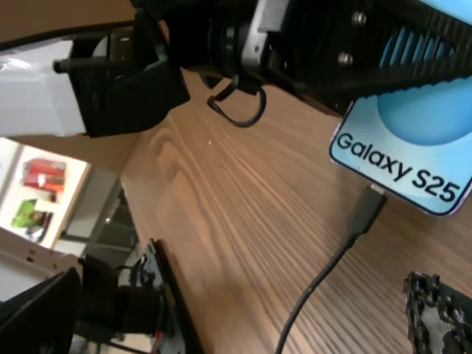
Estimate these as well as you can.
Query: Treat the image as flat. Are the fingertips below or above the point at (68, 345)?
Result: above
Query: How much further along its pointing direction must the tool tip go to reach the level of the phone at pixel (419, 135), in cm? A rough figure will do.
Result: 8 cm
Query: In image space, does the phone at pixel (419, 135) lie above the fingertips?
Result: yes
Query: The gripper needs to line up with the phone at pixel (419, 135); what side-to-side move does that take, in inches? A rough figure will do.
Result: right: 3 in
